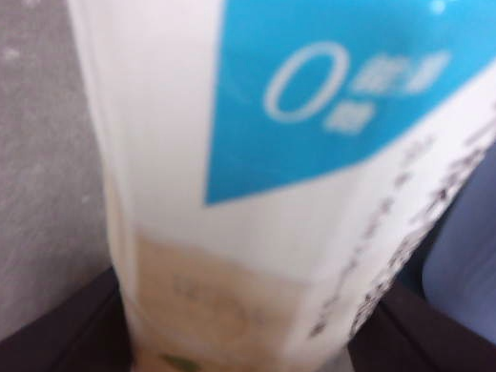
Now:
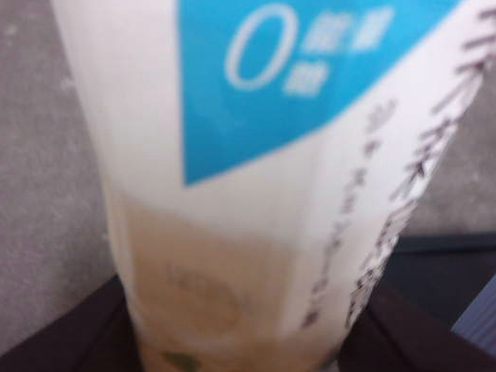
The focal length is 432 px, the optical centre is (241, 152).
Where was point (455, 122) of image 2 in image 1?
moved
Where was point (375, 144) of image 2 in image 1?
moved
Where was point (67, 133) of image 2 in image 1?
[21, 102]
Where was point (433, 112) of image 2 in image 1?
moved
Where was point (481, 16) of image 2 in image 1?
moved
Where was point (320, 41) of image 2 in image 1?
moved
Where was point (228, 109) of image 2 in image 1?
moved
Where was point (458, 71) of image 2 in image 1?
moved
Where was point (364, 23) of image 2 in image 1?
moved
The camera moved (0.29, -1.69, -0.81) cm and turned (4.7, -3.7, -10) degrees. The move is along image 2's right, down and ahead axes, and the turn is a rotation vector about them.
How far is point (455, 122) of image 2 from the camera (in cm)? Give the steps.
Same point in image 1: it moved, so can't triangulate
Estimated depth: about 6.0 cm
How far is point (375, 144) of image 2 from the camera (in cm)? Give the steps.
Same point in image 1: it moved, so can't triangulate
Estimated depth: about 5.5 cm
